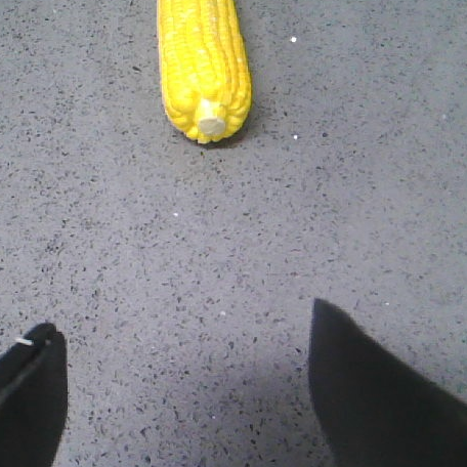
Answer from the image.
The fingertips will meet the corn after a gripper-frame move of 1cm to the right, 5cm up and 18cm forward.
